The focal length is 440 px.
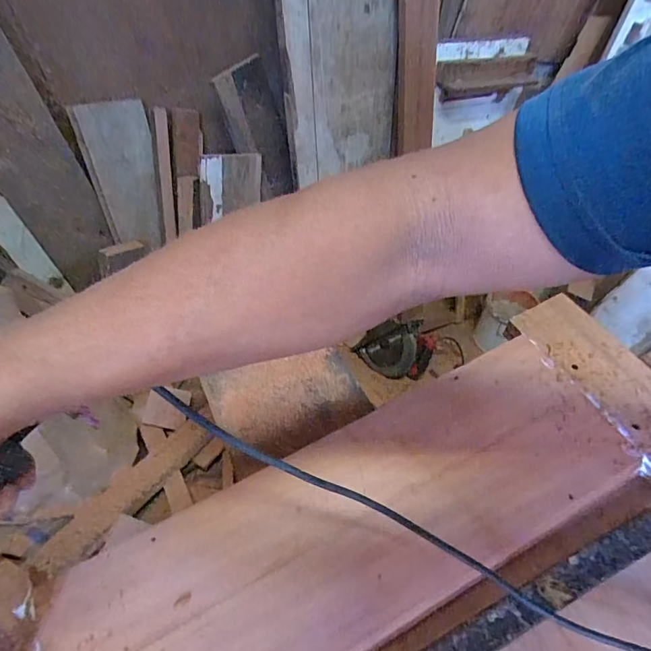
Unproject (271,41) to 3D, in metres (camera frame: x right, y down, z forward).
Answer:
(-0.128, -0.679, 1.056)

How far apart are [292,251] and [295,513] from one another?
1.144 ft

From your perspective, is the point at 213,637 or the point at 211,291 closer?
the point at 211,291

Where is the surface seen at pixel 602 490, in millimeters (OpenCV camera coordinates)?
(291, 173, 464)

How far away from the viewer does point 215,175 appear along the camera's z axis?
117.3 centimetres

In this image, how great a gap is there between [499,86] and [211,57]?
0.910 meters

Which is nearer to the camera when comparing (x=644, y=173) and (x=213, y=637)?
(x=644, y=173)

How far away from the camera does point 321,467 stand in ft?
1.586

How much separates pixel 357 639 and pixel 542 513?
8.64 inches

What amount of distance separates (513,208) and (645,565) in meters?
0.427

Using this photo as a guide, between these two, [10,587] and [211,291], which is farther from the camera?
[10,587]

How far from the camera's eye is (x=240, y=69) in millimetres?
1130

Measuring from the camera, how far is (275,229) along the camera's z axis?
0.696ft

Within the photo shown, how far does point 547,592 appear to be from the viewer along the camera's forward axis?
403 millimetres

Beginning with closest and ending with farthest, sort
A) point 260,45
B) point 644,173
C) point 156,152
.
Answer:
point 644,173 < point 260,45 < point 156,152

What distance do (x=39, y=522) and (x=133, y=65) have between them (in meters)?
1.049

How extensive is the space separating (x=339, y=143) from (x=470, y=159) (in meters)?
1.147

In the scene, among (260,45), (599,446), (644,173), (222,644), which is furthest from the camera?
(260,45)

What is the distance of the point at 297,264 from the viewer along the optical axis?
0.694 ft

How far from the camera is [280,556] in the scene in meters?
0.440

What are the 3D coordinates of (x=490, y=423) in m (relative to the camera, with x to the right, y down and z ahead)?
(0.193, 0.115, 0.516)

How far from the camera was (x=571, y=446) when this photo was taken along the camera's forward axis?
49.1cm

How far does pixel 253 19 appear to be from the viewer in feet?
3.291
